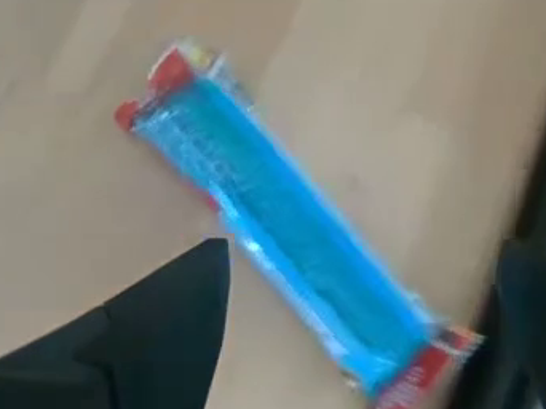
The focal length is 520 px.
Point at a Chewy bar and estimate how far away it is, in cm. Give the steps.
Pixel: (391, 347)
Opposite edges: (150, 79), (430, 388)
Size in pixels = √((430 − 150)² + (388 − 79)²) = 417 px
True size ≈ 13.5 cm
Distance from the camera = focal length × true size / size in pixels = 520 × 13.5 / 417 = 16.8 cm
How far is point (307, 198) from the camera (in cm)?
15.6
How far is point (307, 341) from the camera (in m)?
0.17
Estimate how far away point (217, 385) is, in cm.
16.3
